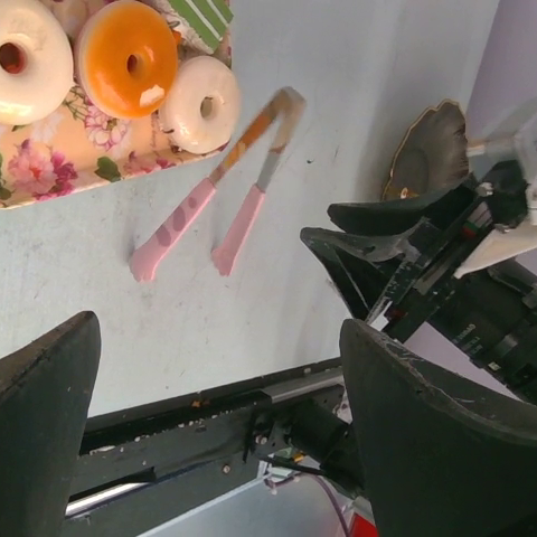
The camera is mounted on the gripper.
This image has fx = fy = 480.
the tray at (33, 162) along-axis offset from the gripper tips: 7 in
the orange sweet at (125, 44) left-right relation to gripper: left
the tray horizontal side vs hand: left
